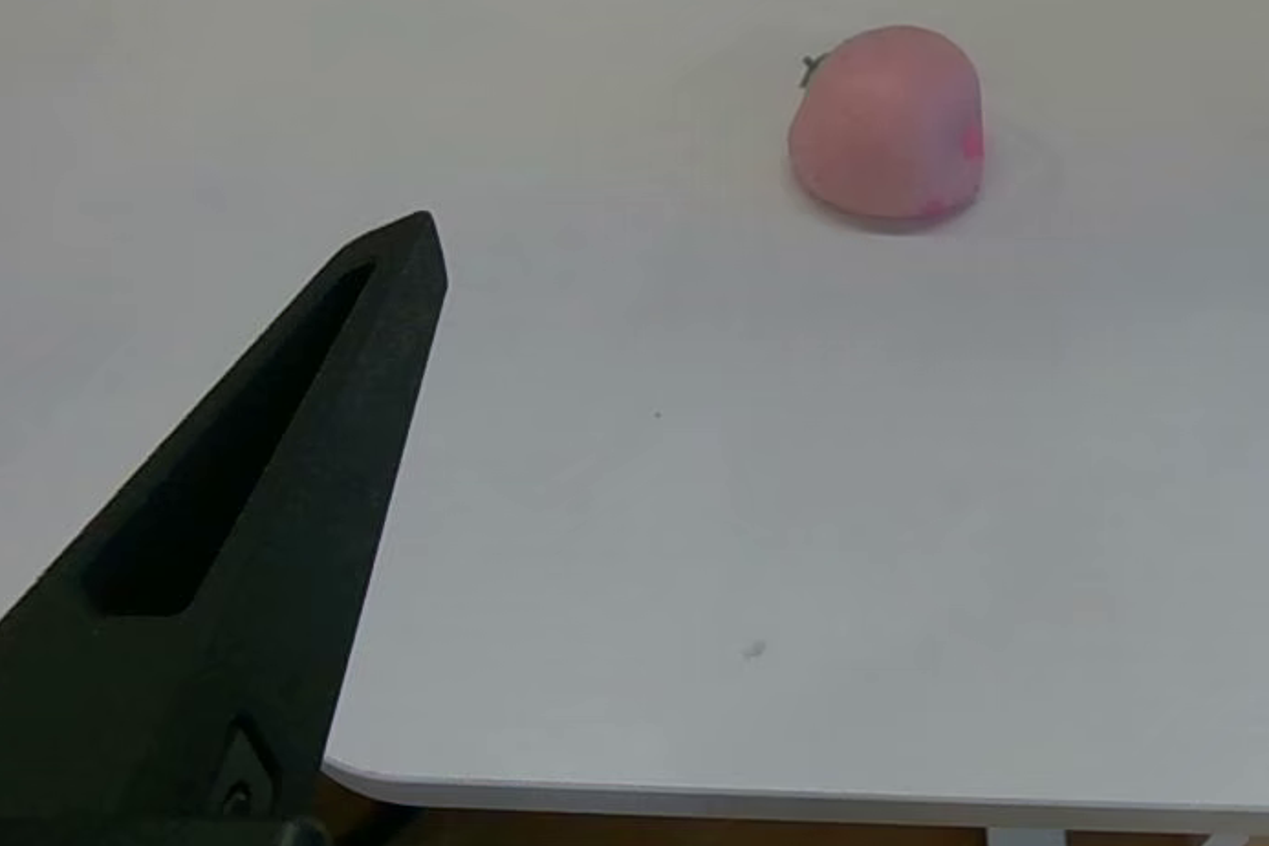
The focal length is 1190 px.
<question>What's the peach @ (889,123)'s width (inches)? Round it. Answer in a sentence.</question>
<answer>From the image, the width of the peach @ (889,123) is estimated at 2 in.</answer>
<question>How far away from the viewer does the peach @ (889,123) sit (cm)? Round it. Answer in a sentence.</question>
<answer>Looking through the camera, the peach @ (889,123) is about 34 cm away.</answer>
